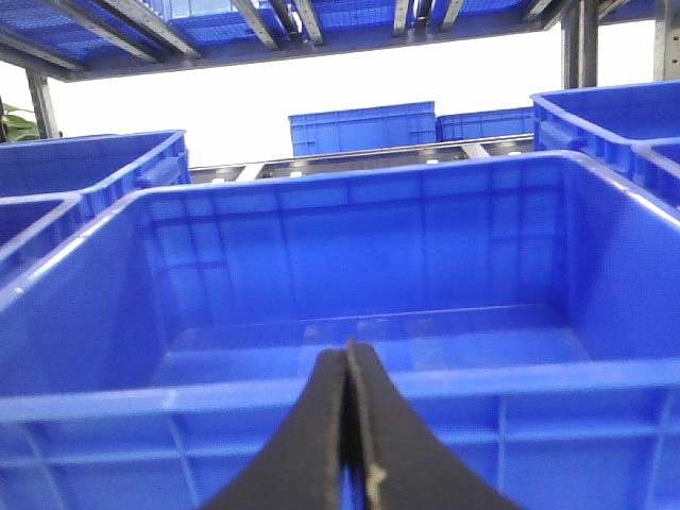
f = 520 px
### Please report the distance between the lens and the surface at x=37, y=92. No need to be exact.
188 centimetres.

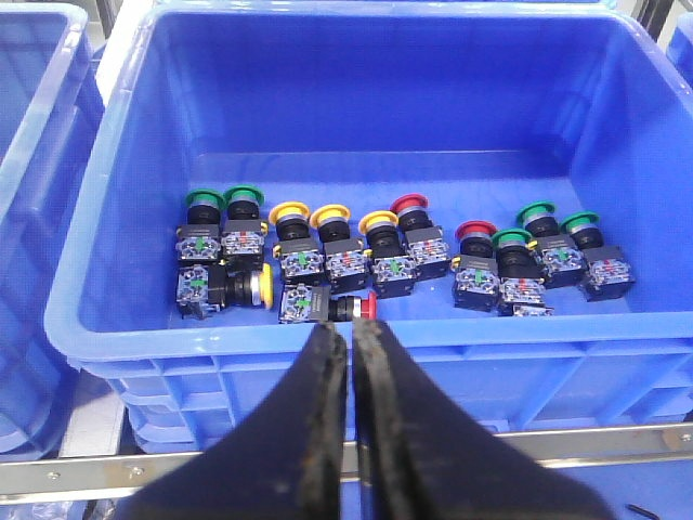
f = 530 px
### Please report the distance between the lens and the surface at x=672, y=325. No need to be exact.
28 centimetres.

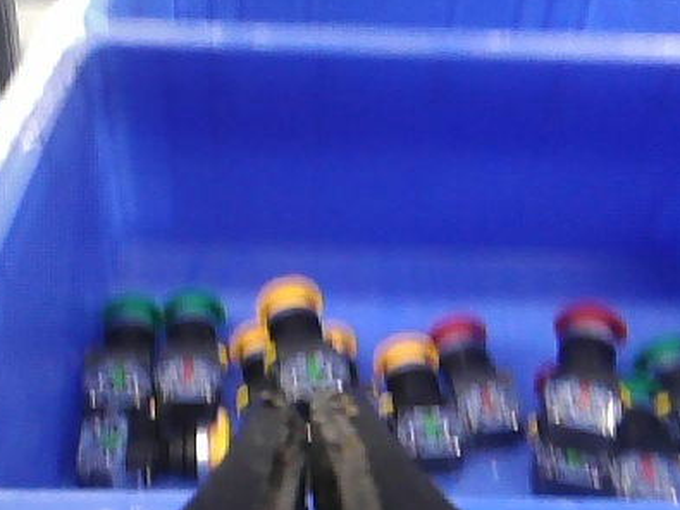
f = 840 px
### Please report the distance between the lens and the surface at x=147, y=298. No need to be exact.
49 centimetres.

